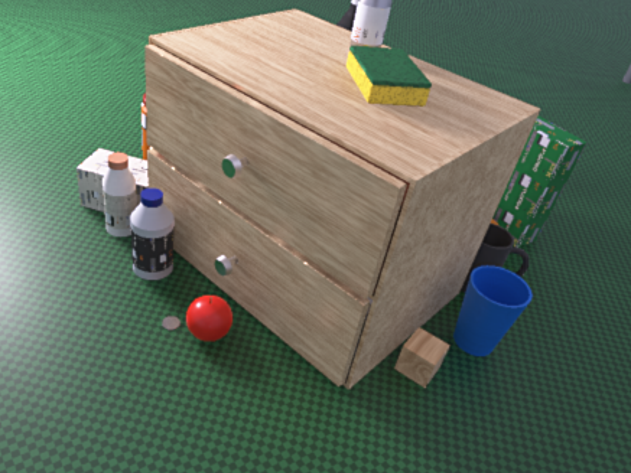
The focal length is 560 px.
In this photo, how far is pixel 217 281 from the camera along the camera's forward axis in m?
0.813

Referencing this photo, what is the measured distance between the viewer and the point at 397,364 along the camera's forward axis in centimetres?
75.4

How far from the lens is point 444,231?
0.677m

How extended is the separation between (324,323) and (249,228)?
15.3 centimetres

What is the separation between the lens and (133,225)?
76.3 centimetres

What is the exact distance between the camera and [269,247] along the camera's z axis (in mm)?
699

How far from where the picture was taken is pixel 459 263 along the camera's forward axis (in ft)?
2.668

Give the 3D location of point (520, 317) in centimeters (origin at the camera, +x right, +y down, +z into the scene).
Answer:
(31.2, 12.5, 88.6)

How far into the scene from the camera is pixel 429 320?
0.846m

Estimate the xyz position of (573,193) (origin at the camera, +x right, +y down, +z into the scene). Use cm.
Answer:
(54.3, -8.9, 122.7)

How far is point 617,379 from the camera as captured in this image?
0.817m

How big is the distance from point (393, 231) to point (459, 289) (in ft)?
1.180

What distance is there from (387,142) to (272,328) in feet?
1.032

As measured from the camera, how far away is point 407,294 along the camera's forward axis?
70.1 cm

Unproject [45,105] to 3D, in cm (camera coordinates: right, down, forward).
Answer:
(-58.3, -28.2, 117.0)
